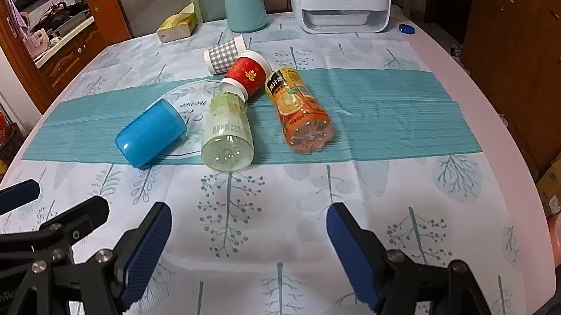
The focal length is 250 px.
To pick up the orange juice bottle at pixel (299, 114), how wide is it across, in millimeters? 55 millimeters.
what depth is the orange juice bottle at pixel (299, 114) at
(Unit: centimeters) 29.5 centimeters.
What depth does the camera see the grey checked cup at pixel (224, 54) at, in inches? 18.1 inches.
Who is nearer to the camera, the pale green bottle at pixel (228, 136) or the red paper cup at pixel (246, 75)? The pale green bottle.
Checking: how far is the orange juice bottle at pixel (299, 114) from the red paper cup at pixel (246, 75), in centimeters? 13.4 centimeters.
